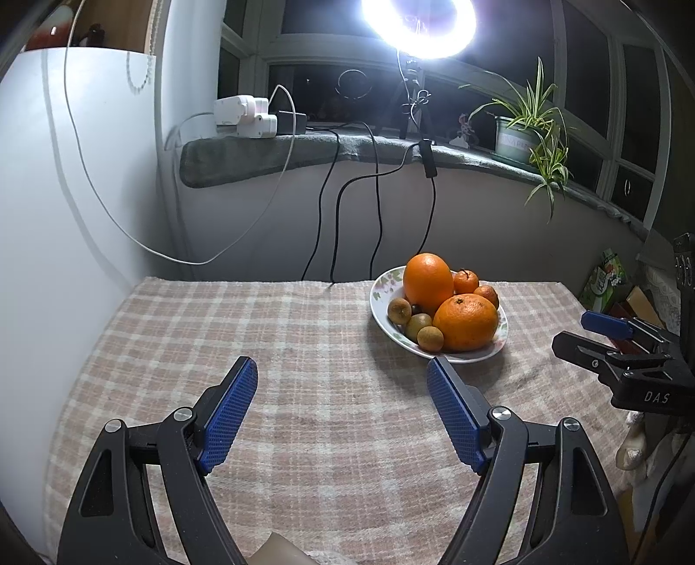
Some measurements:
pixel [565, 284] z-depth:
614 millimeters.
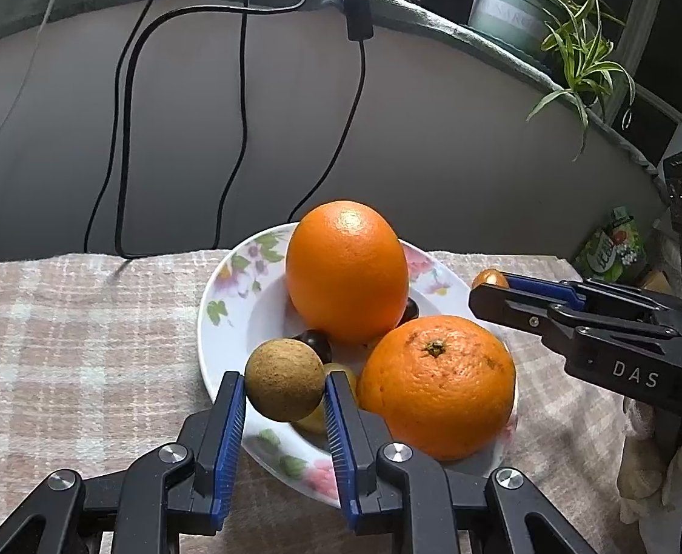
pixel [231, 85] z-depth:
281 millimeters.
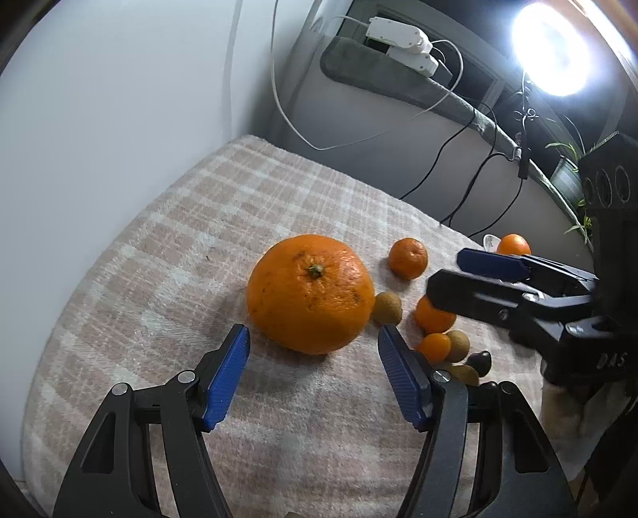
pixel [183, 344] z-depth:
118 millimeters.
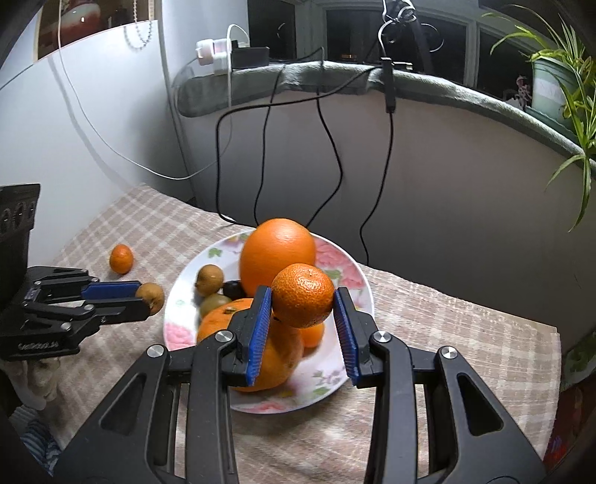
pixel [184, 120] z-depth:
433 millimeters.
